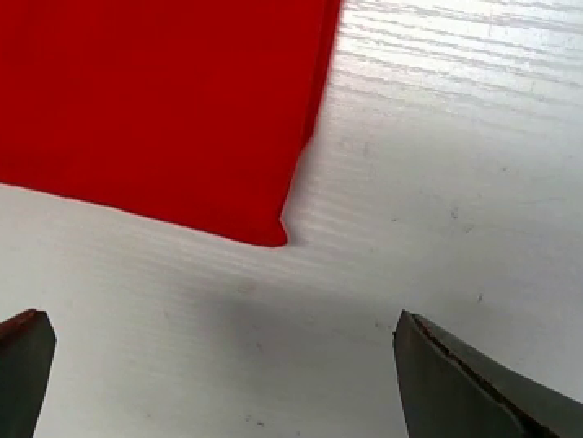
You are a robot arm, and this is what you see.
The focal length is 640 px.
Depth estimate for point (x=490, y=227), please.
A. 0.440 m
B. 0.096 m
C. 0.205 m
C
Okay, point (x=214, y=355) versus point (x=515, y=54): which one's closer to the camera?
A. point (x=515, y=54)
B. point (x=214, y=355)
A
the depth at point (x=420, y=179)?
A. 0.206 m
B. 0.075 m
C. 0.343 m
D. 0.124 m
A
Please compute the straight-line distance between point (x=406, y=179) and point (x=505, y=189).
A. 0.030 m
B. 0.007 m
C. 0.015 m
A
